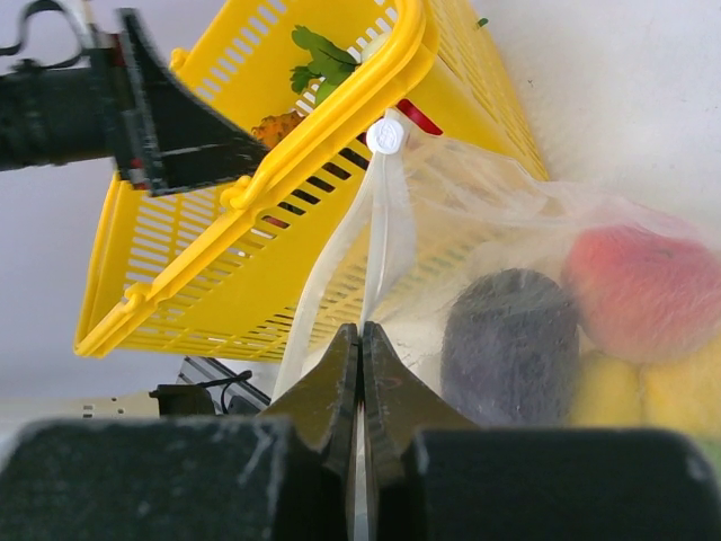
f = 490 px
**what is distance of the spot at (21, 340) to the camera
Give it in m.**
roughly 0.70 meters

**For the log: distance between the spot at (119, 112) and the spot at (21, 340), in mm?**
roughly 588 millimeters

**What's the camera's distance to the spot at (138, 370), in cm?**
roughly 80 centimeters

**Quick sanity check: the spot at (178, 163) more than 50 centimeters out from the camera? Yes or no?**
no

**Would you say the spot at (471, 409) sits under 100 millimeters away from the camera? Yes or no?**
no

